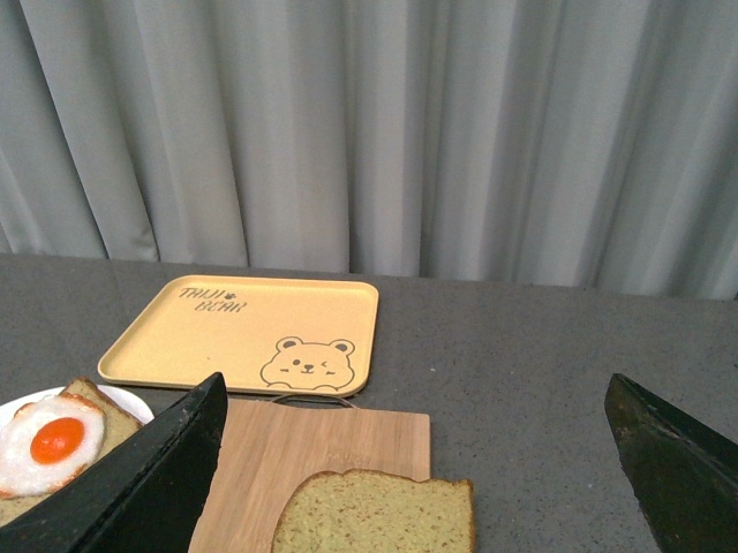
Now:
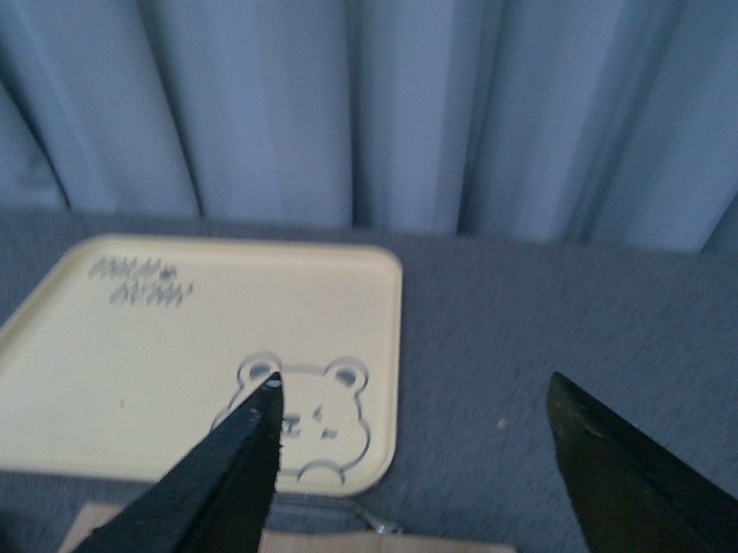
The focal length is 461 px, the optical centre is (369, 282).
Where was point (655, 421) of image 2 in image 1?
[523, 369]
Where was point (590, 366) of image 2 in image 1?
[491, 344]
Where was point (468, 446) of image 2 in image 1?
[411, 380]
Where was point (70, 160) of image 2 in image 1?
[172, 224]
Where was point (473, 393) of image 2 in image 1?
[417, 357]
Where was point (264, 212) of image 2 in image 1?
[292, 257]
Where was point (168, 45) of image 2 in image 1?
[243, 159]
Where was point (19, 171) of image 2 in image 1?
[139, 231]
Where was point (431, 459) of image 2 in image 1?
[389, 385]
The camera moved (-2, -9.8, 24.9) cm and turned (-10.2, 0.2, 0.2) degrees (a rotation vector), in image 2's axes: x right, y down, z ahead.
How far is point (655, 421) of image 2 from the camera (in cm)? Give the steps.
In image 1: (523, 369)
Lens distortion: small
Without the rotation = (523, 369) rotated by (10.2, -0.2, -0.2) degrees = (519, 285)
Shift in x = 519 - 655 = -136 px
Pixels from centre = 519 - 369 = 150 px
Depth = (focal length × move right - pixels from centre × move ahead) / shift = (461 × (-2) - 150 × 24.9) / (-136) = (-922 - 3735) / (-136) = -4657 / (-136) = 34.2 cm
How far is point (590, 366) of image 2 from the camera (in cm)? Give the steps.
In image 1: (491, 344)
Lens distortion: small
Without the rotation = (491, 344) rotated by (10.2, -0.2, -0.2) degrees = (488, 261)
Shift in y = 261 - 366 = -105 px
Pixels from centre = 261 - 282 = -21 px
Depth = (focal length × move down - pixels from centre × move ahead) / shift = (461 × (-9.8) - (-21) × 24.9) / (-105) = (-4517.8 - (-522.9)) / (-105) = -3994.9 / (-105) = 38.0 cm
